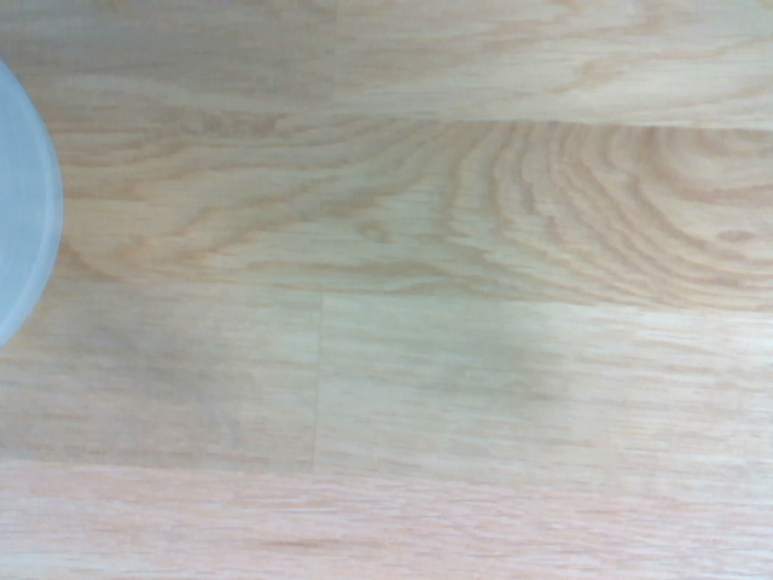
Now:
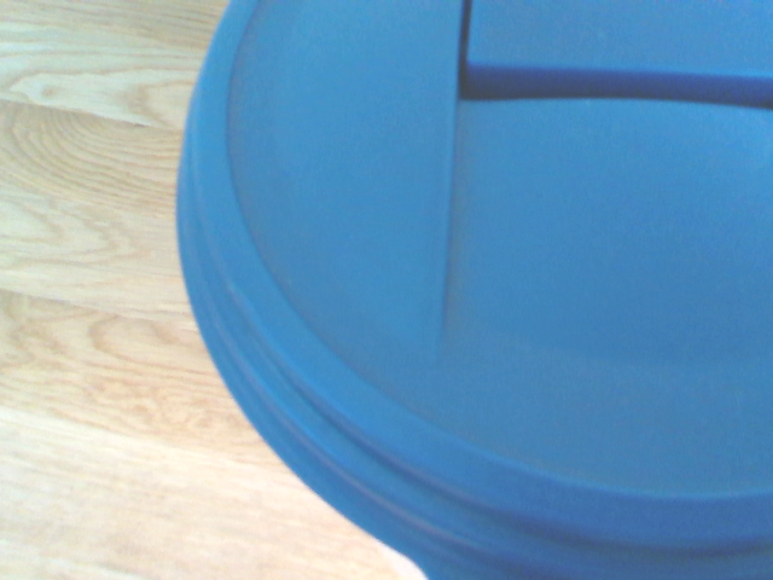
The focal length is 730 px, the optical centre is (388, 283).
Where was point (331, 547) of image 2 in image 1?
out of view
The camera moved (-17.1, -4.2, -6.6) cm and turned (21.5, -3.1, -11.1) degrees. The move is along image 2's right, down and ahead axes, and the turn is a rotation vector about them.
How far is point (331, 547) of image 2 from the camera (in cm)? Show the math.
In image 1: out of view, so can't triangulate
Estimated depth ≈ 28.5 cm
